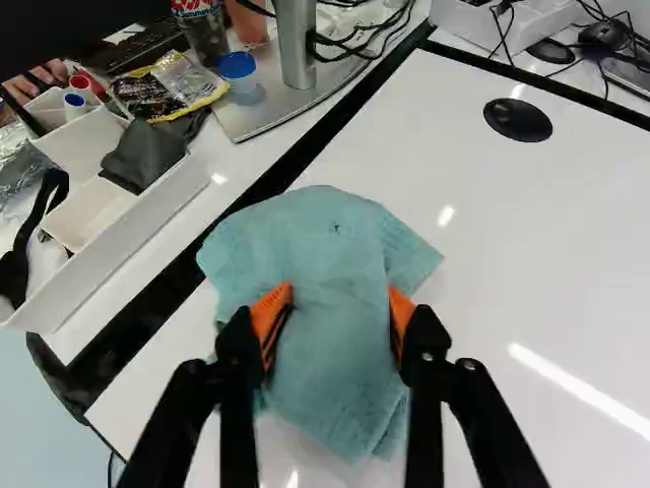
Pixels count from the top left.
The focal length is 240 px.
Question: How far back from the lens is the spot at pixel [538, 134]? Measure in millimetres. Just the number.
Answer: 298

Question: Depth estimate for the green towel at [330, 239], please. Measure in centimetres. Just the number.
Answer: 16.1

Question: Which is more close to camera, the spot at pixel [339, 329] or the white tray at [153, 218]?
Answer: spot at pixel [339, 329]

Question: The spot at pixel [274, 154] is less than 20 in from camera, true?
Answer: Yes

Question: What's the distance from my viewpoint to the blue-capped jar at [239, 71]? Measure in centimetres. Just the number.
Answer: 35.3

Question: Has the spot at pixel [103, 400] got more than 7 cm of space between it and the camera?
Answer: Yes

